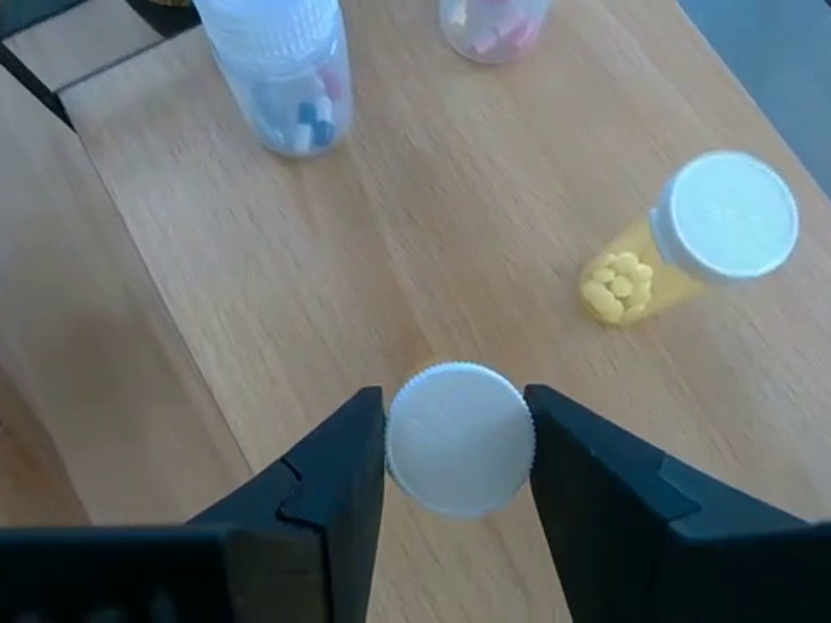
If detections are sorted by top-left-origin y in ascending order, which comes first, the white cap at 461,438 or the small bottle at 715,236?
the small bottle
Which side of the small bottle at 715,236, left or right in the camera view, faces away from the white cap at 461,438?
right
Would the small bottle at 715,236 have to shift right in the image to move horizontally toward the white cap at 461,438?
no
